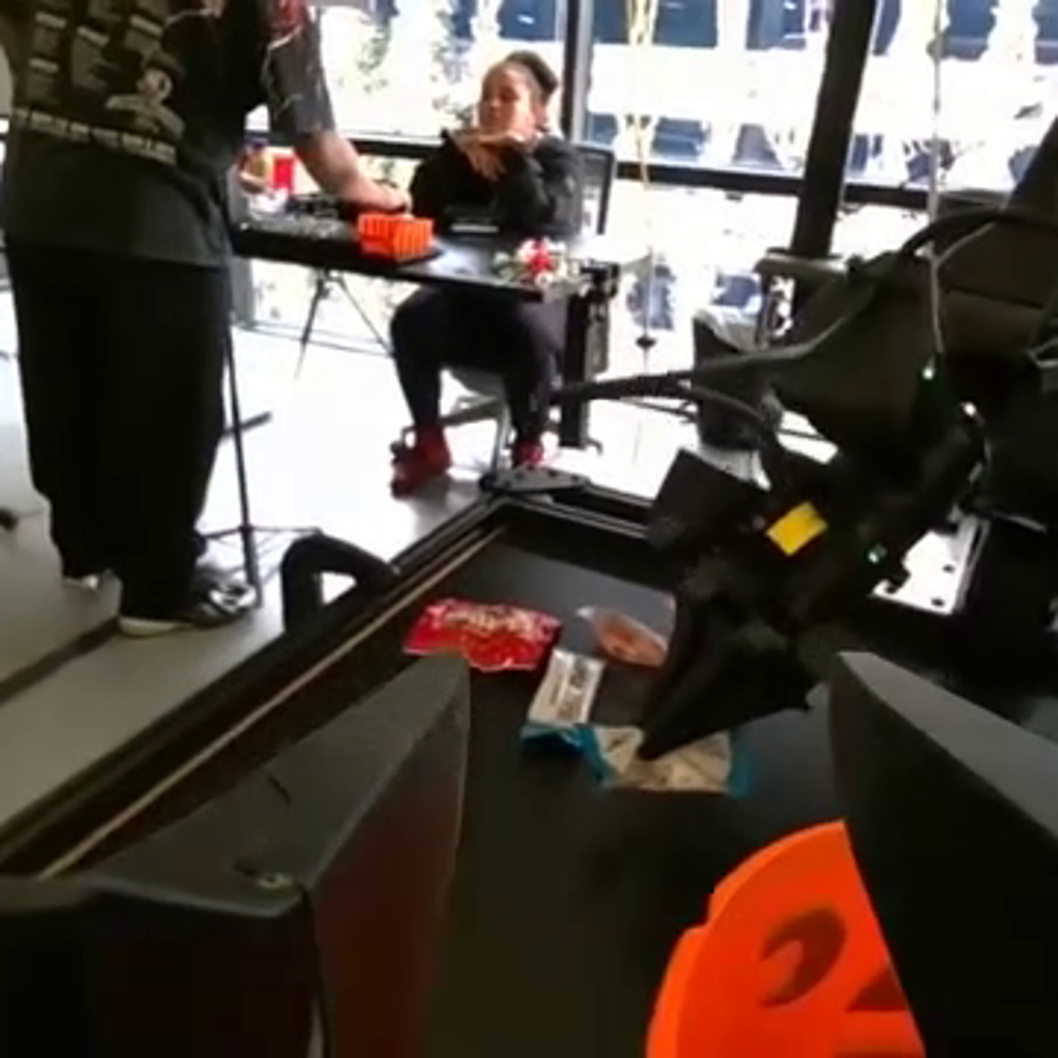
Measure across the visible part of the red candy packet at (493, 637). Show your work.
Real span ≈ 8.3 cm
Edge pixels: (417, 628), (551, 645)
Apparent span = √((551 - 417)² + (645 - 628)²) = 135 px
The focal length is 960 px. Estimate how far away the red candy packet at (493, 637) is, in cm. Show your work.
Depth = focal length · real span / apparent span = 960 · 8.3 / 135 = 59.0 cm
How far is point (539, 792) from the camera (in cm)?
47.0
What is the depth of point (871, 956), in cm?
27.8
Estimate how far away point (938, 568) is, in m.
0.659
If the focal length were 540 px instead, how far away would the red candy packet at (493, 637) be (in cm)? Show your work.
Depth = focal length · real span / apparent span = 540 · 8.3 / 135 = 33.2 cm
